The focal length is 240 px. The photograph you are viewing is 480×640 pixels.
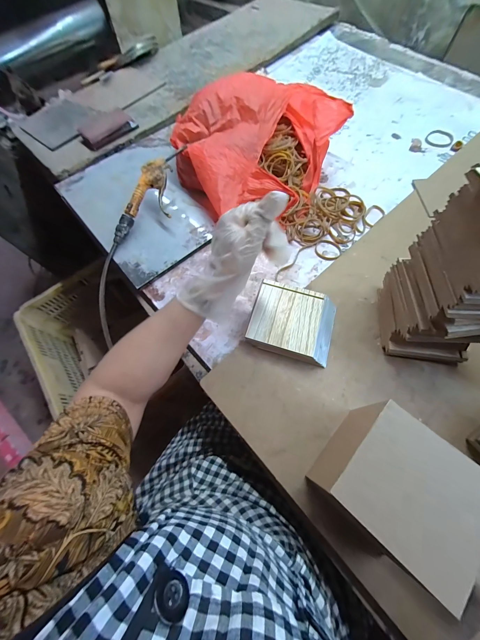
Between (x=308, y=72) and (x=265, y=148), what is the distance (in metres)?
0.47

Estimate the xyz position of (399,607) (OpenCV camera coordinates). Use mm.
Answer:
(171, 306, 253)

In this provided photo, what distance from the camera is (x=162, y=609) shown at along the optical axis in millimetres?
149

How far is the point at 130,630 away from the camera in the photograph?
135 mm

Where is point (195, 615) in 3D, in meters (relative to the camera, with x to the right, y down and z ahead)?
(-0.029, 0.192, 0.155)

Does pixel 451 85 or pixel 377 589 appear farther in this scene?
pixel 451 85

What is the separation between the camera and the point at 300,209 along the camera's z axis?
48.6 cm

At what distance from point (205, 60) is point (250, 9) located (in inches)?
15.19

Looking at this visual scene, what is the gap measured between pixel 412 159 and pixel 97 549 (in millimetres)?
826

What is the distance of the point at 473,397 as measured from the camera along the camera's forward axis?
34.1 centimetres

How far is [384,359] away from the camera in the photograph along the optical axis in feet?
1.21

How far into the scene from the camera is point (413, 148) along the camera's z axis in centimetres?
56.5

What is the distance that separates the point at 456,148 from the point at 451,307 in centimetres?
56.0

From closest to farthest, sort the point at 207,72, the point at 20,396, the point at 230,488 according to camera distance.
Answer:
1. the point at 230,488
2. the point at 207,72
3. the point at 20,396

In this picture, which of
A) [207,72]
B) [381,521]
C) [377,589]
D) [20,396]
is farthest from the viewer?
[20,396]

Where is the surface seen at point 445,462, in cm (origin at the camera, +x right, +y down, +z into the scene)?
(19.0, 13.2, 22.0)

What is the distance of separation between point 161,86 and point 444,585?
116.9cm

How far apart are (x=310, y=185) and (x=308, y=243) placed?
0.442 ft

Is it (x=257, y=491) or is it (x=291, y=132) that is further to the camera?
(x=291, y=132)

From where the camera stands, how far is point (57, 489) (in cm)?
17.8

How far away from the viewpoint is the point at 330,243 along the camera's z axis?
468 mm

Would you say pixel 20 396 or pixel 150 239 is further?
pixel 20 396

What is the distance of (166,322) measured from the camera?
28.6cm
